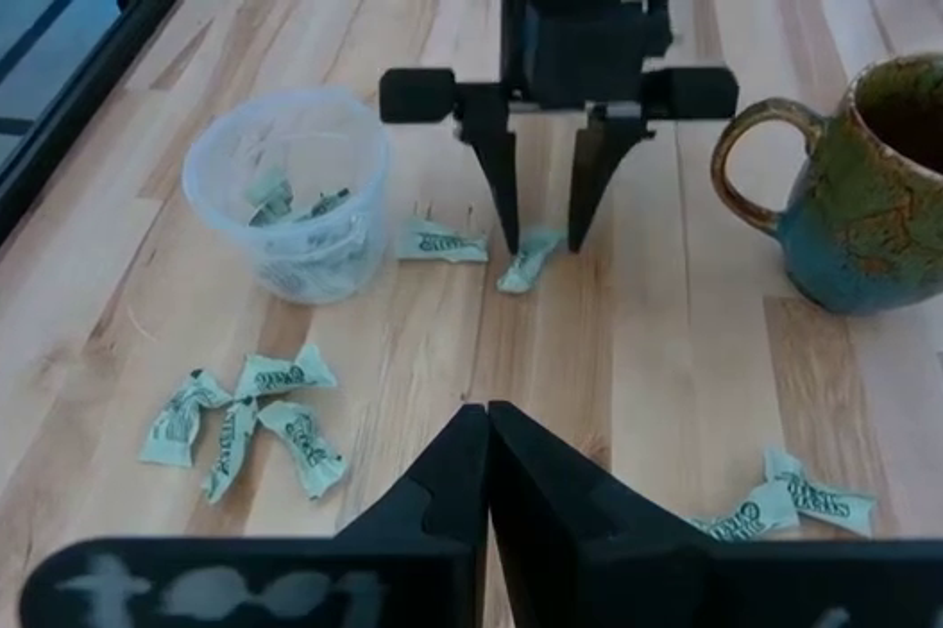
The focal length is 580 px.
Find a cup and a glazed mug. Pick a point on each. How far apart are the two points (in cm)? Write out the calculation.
Cup: at (305, 135), depth ≈ 33.9 cm
Glazed mug: at (890, 226), depth ≈ 26.1 cm
Offset in the image plane ≈ 29.2 cm
Depth offset = 33.9 - 26.1 = 7.8 cm
Total distance = √(offset in the image plane² + depth offset²) = √(29.2² + 7.8²) = 30.2 cm
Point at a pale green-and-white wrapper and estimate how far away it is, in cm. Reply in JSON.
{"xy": [838, 507], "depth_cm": 26.8}
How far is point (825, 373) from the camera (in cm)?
31.4
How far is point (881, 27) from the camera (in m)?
0.48
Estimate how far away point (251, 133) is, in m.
0.32
